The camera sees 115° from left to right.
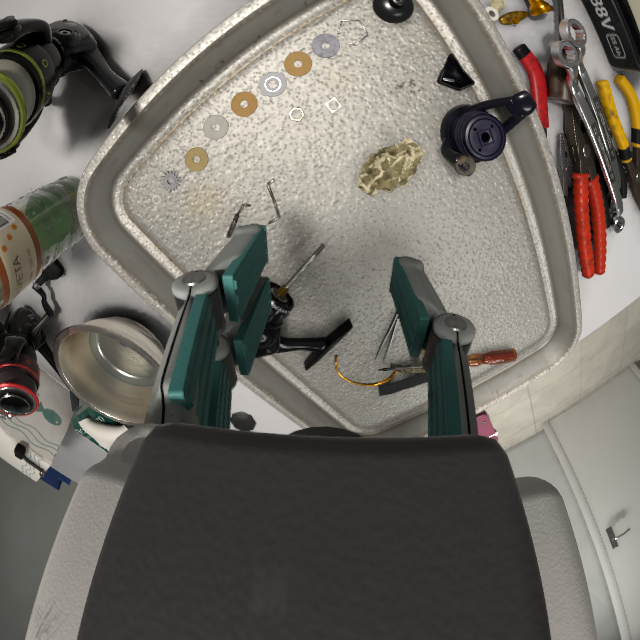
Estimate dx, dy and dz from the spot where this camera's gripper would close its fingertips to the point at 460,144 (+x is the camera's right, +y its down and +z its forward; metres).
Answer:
(0.086, -0.099, 0.038)

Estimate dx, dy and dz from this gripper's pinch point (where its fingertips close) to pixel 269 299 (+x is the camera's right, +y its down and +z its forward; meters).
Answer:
(-0.028, 0.003, 0.018)

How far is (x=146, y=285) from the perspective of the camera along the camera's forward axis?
0.717 ft

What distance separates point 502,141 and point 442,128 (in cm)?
4.1

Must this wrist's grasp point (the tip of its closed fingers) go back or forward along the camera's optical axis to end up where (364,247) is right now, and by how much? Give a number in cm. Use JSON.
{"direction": "forward", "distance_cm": 10.3}

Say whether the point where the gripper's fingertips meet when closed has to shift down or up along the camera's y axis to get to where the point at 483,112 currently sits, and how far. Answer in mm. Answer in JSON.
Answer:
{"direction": "up", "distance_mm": 117}

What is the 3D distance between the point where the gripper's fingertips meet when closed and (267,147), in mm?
122

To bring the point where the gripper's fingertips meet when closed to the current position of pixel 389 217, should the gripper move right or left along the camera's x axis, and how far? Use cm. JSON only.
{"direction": "right", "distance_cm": 4.7}

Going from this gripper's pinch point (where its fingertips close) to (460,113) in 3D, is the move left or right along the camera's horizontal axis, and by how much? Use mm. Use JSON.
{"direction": "right", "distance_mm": 87}

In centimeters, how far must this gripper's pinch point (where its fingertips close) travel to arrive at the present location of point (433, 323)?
4.8

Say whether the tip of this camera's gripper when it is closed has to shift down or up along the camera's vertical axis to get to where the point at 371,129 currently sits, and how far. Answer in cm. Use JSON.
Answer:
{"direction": "up", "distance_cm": 11.2}

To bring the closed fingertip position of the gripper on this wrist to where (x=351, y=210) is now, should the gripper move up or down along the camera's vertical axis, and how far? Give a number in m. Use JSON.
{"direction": "up", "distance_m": 0.065}

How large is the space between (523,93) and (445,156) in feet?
0.228

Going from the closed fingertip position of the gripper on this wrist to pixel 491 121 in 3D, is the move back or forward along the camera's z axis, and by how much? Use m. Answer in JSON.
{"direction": "forward", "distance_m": 0.021}

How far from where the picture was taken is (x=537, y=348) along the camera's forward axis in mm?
307

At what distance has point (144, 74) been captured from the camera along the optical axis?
14.9cm

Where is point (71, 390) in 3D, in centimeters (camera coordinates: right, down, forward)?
(-25.5, 7.2, 25.4)

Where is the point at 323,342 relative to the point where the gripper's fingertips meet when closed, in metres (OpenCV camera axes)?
(-0.001, 0.032, 0.140)

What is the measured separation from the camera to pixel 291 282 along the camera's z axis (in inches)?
9.16

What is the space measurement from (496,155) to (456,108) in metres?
0.041
